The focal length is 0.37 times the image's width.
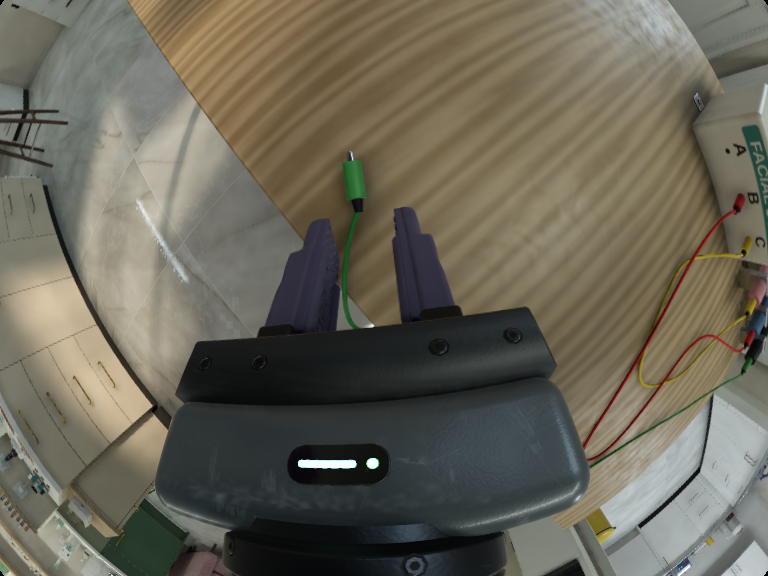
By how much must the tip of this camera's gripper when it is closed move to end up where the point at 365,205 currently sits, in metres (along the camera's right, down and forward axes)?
(-0.004, -0.034, 0.060)

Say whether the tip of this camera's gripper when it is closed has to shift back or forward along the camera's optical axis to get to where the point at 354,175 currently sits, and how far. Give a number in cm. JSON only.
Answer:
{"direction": "forward", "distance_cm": 4.2}

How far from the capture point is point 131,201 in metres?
1.02

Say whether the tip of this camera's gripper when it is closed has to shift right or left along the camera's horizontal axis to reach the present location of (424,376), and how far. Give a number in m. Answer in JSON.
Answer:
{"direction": "right", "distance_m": 0.018}

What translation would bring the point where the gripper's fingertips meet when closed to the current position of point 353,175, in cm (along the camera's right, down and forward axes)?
(-1.2, -5.2, 4.2)

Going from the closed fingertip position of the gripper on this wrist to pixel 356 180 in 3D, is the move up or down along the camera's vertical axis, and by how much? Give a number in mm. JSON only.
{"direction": "up", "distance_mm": 48}

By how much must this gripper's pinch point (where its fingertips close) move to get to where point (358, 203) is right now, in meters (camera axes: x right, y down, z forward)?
(-0.008, -0.033, 0.049)

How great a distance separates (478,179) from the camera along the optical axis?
0.668 feet

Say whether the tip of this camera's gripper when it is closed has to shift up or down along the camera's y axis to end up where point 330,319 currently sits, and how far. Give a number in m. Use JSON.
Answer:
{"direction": "down", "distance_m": 0.041}

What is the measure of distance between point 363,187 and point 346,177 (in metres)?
0.01

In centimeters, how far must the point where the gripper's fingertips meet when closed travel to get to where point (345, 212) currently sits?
7.0

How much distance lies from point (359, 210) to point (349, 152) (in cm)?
4.4

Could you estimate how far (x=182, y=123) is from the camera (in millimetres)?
948

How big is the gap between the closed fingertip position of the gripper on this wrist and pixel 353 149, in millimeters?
94

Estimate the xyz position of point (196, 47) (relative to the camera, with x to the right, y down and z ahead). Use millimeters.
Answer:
(-192, -246, 174)

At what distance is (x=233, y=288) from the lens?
1106 millimetres

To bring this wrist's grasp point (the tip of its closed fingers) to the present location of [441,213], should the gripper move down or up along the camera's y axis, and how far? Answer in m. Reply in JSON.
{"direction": "up", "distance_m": 0.029}

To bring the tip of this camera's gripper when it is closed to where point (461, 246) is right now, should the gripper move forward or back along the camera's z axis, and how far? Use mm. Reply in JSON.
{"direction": "forward", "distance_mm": 64}

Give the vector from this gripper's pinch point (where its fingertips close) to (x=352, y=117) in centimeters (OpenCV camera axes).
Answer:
(-1.4, -10.5, 4.5)

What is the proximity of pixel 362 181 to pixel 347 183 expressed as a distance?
1.1cm
